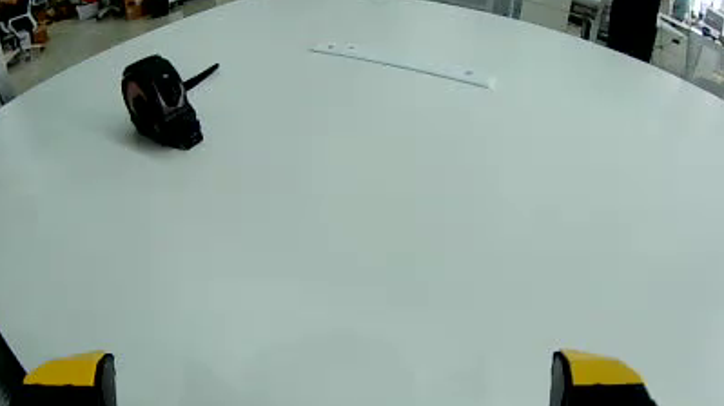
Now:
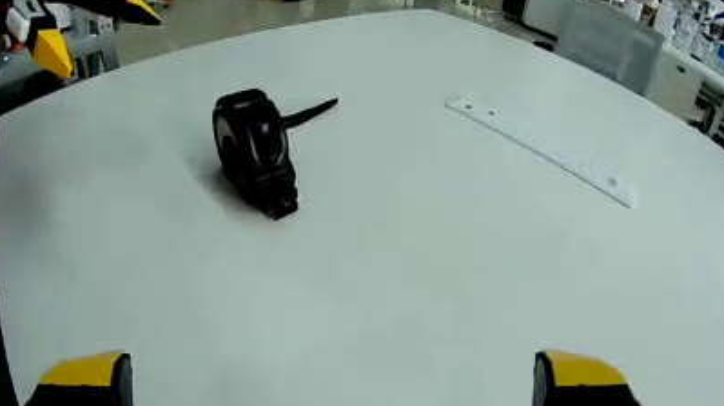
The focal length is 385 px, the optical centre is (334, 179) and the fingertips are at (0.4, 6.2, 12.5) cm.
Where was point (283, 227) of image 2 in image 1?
[194, 156]
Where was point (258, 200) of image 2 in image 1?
[170, 140]
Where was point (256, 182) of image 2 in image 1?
[166, 122]
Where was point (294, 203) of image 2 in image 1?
[200, 135]
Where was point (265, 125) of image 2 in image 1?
[166, 75]
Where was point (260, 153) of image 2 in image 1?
[165, 98]
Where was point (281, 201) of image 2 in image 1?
[190, 136]
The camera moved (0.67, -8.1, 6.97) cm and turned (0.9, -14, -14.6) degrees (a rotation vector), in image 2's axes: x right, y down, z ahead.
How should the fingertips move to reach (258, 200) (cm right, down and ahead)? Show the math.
Same point in image 1: (170, 140)
Lens distortion: too large to triangulate
Estimated depth ≈ 32.3 cm
Right of the camera = (x - centre x) × depth / focal length = (258 - 334) × 32.3 / 385 = -6.4 cm
Down from the camera = (y - centre y) × depth / focal length = (200 - 179) × 32.3 / 385 = 1.8 cm
Offset = (right, down, depth) - fingertips = (-6.4, 1.8, 32.3) - (0.4, 6.2, 12.5) = (-6.8, -4.4, 19.8) cm
Between the fingers? no
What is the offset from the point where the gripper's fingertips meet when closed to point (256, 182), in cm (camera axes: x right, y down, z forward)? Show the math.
Same point in image 1: (166, 122)
Lens distortion: too large to triangulate
Estimated depth ≈ 31.3 cm
Right of the camera = (x - centre x) × depth / focal length = (256 - 334) × 31.3 / 385 = -6.3 cm
Down from the camera = (y - centre y) × depth / focal length = (182 - 179) × 31.3 / 385 = 0.2 cm
Offset = (right, down, depth) - fingertips = (-6.3, 0.2, 31.3) - (0.4, 6.2, 12.5) = (-6.7, -6.0, 18.8) cm
Between the fingers? no
